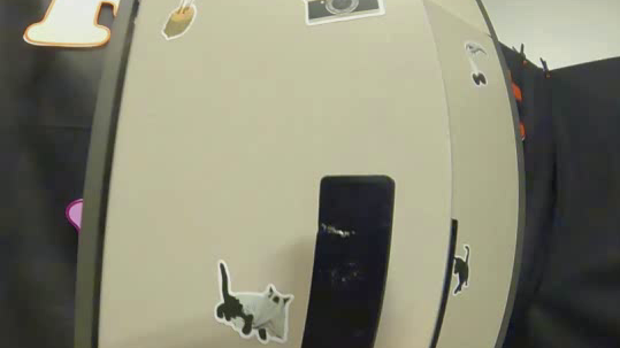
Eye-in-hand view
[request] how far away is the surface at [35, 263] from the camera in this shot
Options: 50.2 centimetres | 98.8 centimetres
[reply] 50.2 centimetres
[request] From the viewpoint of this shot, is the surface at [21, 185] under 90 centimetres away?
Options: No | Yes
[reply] Yes
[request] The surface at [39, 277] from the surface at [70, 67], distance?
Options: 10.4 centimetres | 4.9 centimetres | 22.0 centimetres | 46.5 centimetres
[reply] 46.5 centimetres
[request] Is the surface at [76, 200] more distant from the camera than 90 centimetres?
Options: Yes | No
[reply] No
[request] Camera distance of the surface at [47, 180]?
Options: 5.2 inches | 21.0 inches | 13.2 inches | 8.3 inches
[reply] 21.0 inches
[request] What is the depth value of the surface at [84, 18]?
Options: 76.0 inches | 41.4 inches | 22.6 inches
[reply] 22.6 inches
